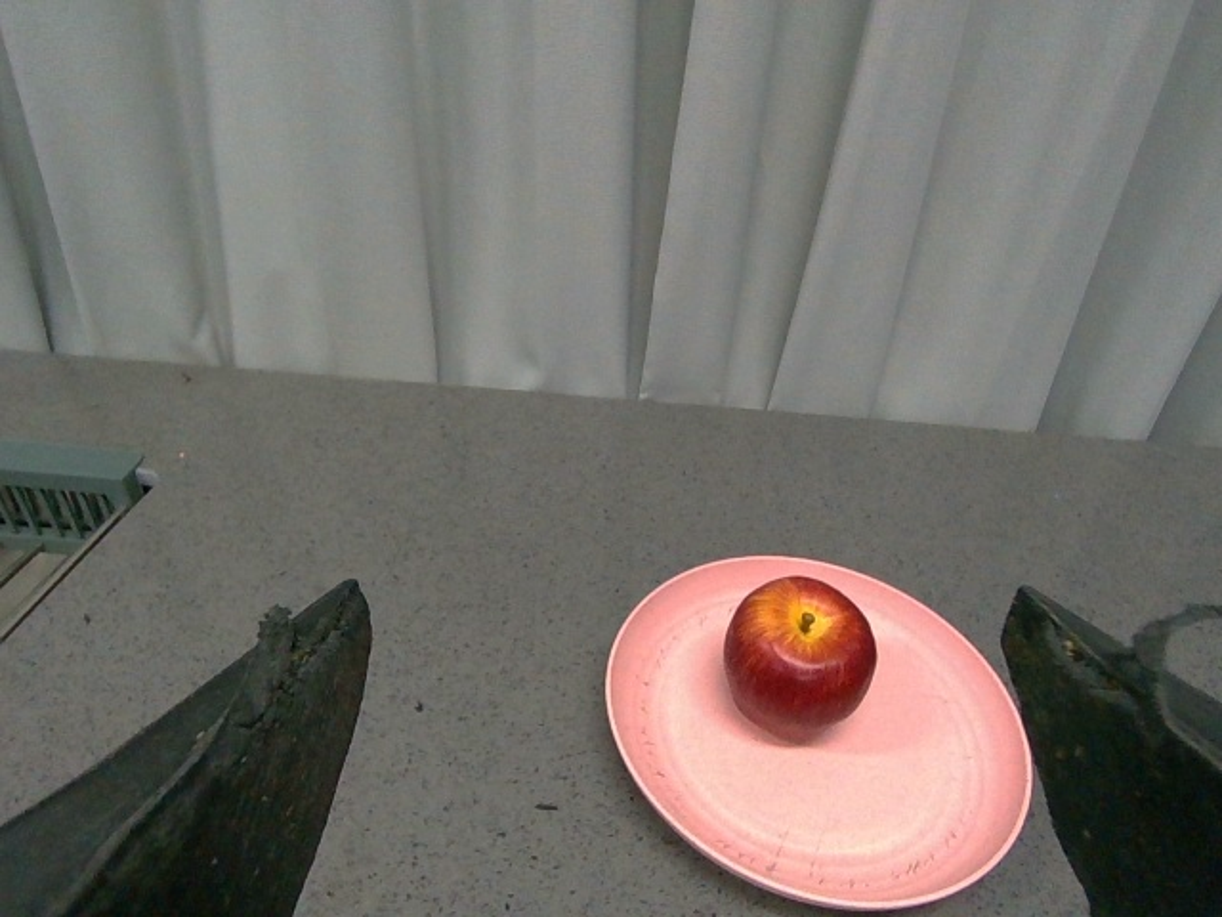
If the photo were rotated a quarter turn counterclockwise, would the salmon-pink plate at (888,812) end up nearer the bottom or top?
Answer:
top
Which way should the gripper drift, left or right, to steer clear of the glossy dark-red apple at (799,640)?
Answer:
left
